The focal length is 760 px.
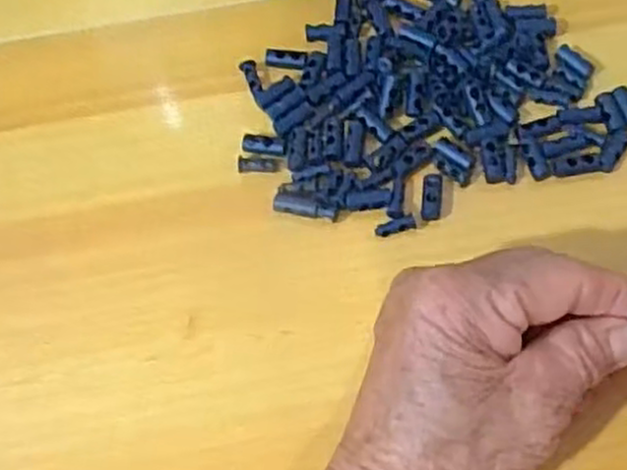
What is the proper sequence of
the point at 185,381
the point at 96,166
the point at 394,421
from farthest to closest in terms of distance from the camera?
the point at 96,166
the point at 185,381
the point at 394,421

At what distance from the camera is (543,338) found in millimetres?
236

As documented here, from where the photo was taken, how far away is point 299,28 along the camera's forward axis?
1.108 feet

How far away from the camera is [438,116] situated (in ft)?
1.025

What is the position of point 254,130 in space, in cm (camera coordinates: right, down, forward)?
(-2.4, -4.4, 32.2)

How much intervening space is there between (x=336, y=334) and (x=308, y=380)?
2.0 cm

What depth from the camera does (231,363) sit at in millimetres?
294

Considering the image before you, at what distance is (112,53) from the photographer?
33.6 centimetres

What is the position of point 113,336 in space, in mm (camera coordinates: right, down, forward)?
(-76, 39, 302)

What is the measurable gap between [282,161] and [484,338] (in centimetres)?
13.1

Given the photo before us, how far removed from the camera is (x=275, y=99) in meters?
0.326

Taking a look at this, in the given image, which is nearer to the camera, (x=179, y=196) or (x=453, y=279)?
(x=453, y=279)

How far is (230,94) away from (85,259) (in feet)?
0.295

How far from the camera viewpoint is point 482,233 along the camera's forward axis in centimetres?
29.6

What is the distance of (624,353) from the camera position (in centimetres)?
24.0

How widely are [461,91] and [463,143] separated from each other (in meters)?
0.024

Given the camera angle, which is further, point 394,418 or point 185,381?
point 185,381

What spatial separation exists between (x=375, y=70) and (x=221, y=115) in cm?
6.7

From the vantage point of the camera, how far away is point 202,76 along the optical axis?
0.333 metres

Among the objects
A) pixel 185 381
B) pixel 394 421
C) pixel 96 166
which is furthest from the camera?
pixel 96 166

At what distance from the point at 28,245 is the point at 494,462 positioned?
0.674 ft

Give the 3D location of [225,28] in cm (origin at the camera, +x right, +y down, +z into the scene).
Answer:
(-3.7, -9.0, 33.9)

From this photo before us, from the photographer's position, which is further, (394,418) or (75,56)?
(75,56)
